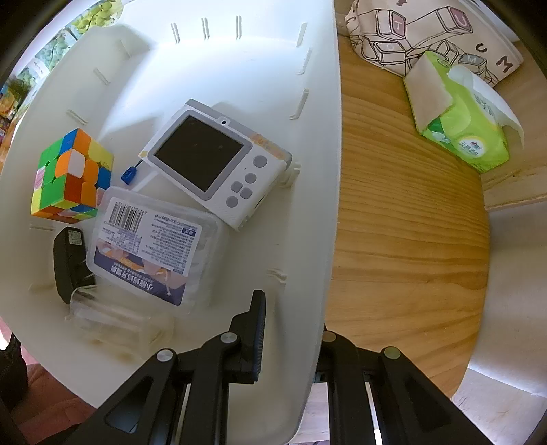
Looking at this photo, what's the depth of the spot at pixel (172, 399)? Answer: About 2.1 inches.
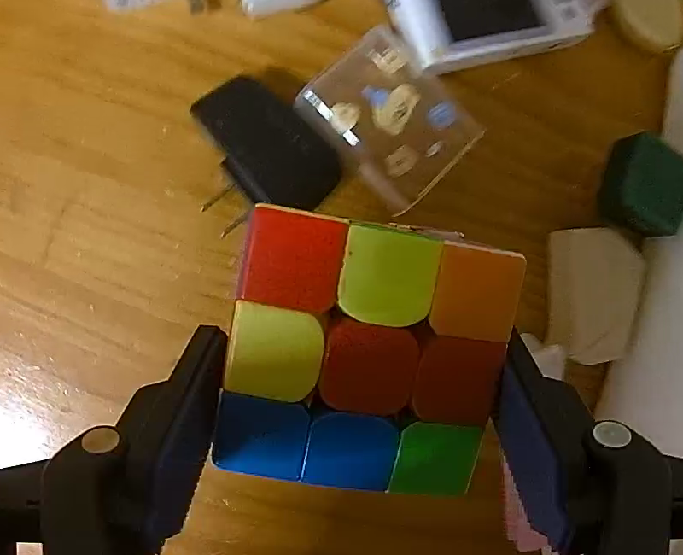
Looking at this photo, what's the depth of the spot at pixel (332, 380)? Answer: About 3.8 inches.
